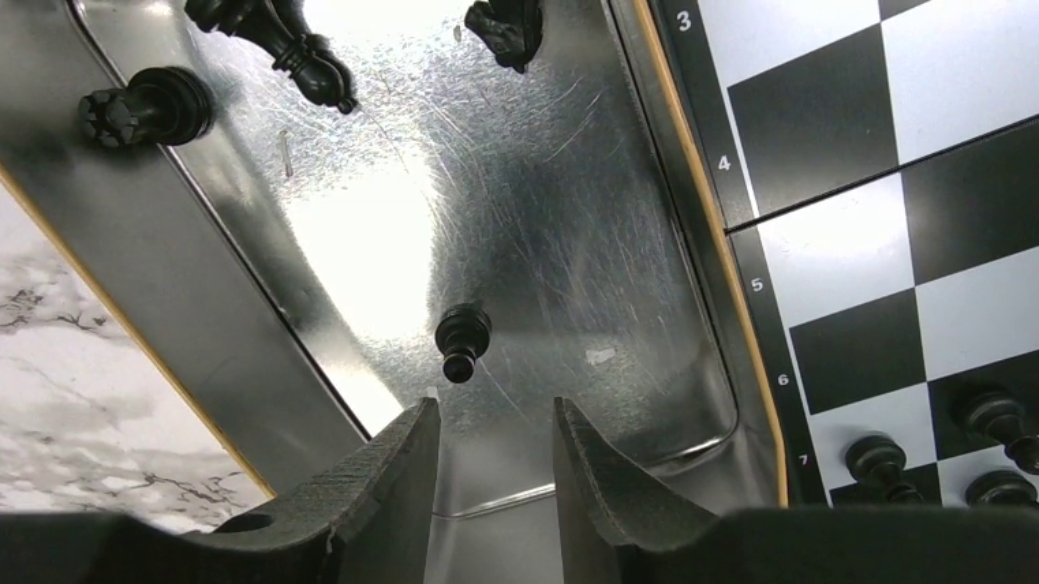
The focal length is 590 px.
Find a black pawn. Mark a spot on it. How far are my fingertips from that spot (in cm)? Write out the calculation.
Where the fingertips would meet: pixel (494, 409), depth ~ 14.9 cm
Black pawn: pixel (877, 460), depth ~ 17.0 cm
Ahead = object depth - fingertip depth = 17.0 - 14.9 = 2.1 cm
Right of the fingertips ~ 11.0 cm
Down from the fingertips ~ 1.8 cm
Distance = sqrt(ahead**2 + right**2 + down**2) = sqrt(2.1**2 + 11.0**2 + 1.8**2) = 11.3 cm
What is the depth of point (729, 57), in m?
0.123
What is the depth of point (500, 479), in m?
0.205
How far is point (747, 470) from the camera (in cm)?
17.4
